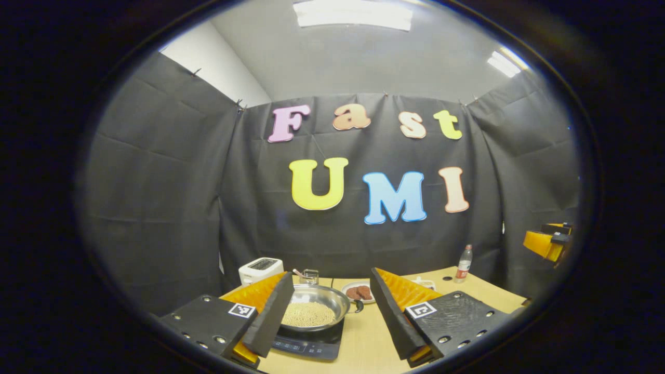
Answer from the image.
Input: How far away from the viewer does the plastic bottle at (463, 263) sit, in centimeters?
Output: 54.9cm
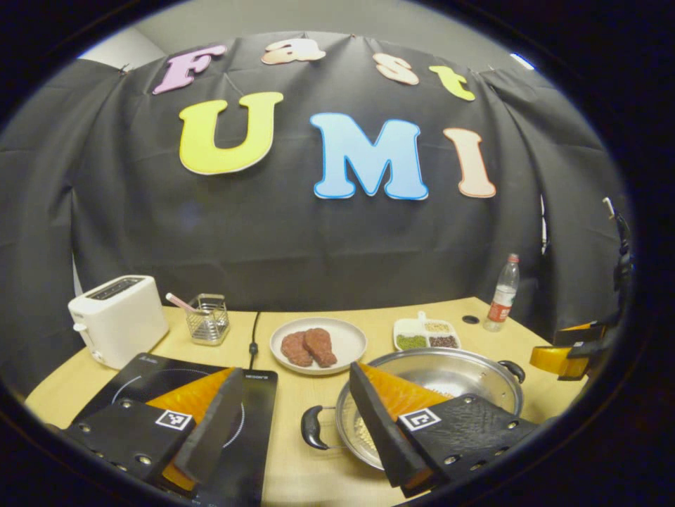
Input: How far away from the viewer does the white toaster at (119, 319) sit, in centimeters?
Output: 26.7cm
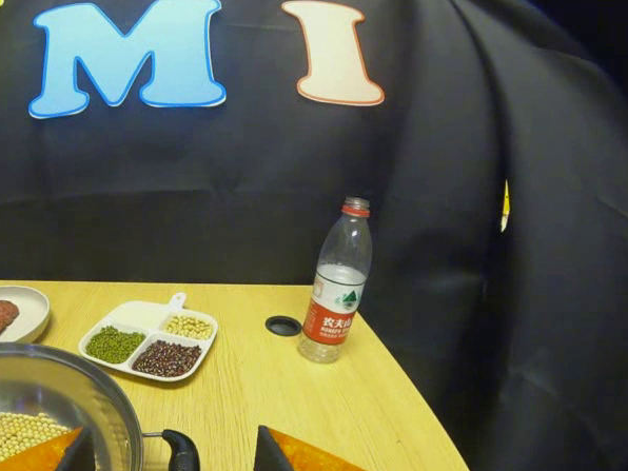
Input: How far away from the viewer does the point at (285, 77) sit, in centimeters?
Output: 59.1cm
